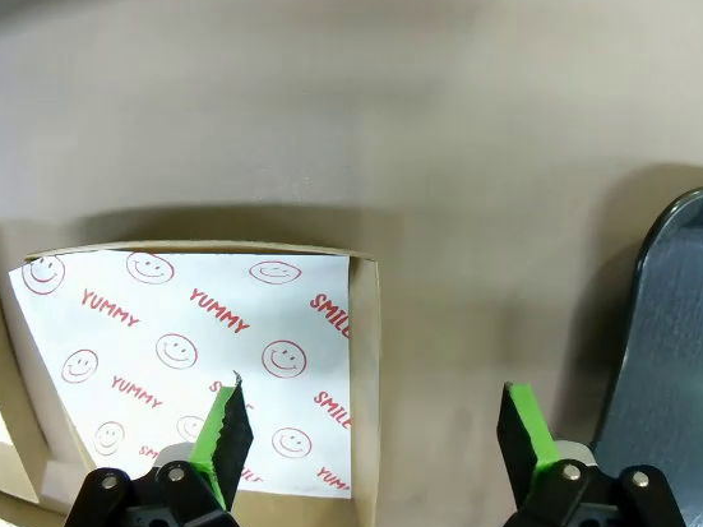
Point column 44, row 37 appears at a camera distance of 14.3 centimeters.
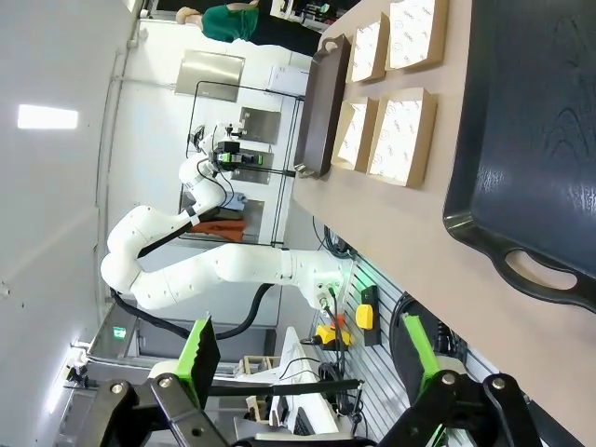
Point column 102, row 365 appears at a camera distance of 325.9 centimeters.
